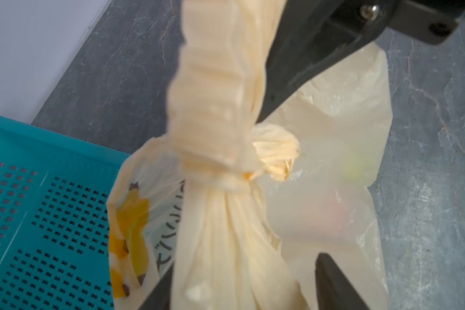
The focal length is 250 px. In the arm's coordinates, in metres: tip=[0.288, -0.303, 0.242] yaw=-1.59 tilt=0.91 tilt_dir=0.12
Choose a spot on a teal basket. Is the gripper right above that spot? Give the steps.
Teal basket: at (1, 274)
Where the gripper would land: (246, 272)
Error right in the image ≈ -0.381 m
Error up in the image ≈ -0.016 m
Image right, in the arm's axes = (cos(yaw), sin(yaw)) = (cos(-1.59), sin(-1.59)) = (-0.019, -1.000)
Image up, in the arm's axes = (-sin(yaw), cos(yaw)) = (1.000, -0.019)
Move = error right × image right + error up × image up = -0.381 × (-0.019, -1.000) + (-0.016) × (1.000, -0.019) = (-0.009, 0.381) m
New position = tip + move = (0.288, -0.303) + (-0.009, 0.381) = (0.279, 0.078) m
Distance to move = √((-0.009)² + 0.381²) = 0.381 m
Lined up (within 0.02 m)? 0.381 ≥ 0.02, so no
